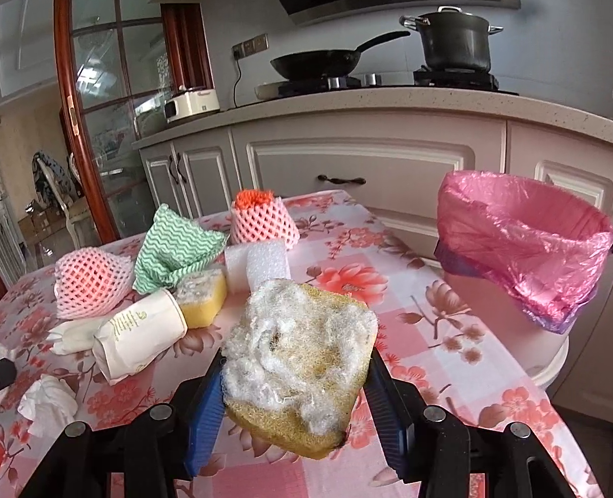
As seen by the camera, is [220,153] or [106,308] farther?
[220,153]

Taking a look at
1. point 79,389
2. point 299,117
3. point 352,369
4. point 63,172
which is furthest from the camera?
point 63,172

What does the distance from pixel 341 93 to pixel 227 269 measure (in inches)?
18.58

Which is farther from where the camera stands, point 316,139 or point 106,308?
point 316,139

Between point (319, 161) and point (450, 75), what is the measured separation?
1.372 ft

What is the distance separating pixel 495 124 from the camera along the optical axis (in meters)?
0.437

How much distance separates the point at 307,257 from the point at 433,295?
0.159 meters

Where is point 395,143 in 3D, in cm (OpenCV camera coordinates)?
(18.7, -22.5, 59.0)

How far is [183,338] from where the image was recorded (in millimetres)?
261

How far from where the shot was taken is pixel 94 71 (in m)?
1.116

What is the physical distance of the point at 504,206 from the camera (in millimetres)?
404

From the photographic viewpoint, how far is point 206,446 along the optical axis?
0.072 m

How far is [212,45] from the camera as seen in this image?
145.3 centimetres

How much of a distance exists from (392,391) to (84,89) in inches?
71.63

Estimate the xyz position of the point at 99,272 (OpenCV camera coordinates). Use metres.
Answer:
(-0.237, 0.021, 0.286)

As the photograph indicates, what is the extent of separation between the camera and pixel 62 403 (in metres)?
0.157

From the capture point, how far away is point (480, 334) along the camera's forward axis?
0.716ft

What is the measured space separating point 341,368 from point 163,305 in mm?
207

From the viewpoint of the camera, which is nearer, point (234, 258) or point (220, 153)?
point (234, 258)

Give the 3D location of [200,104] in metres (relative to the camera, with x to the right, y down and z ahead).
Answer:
(-0.520, -0.745, 1.335)

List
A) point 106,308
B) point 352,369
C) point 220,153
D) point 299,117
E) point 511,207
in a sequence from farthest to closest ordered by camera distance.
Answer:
point 220,153 > point 299,117 > point 511,207 > point 106,308 > point 352,369

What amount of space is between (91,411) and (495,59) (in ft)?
4.262

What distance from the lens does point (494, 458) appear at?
2.15 inches
